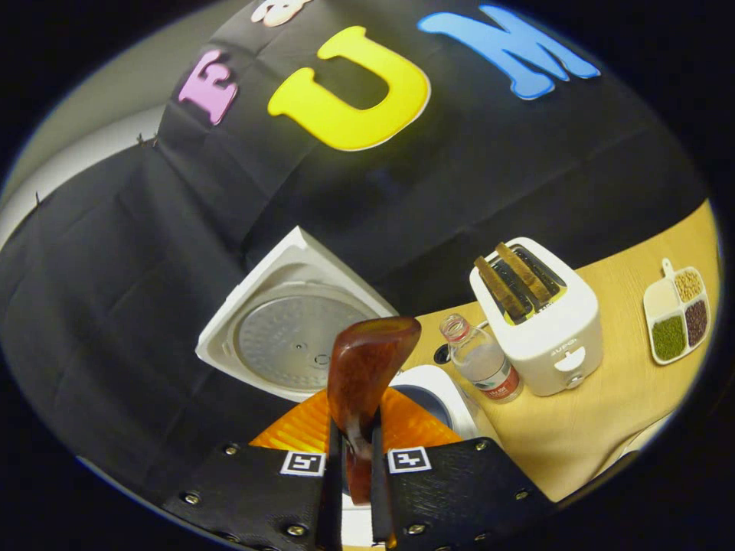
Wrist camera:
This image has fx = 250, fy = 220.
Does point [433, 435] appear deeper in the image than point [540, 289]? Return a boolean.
False

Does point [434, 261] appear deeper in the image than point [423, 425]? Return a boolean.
True

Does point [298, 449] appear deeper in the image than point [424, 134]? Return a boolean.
False

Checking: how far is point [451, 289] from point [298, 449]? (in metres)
0.594m

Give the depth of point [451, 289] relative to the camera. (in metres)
0.611m

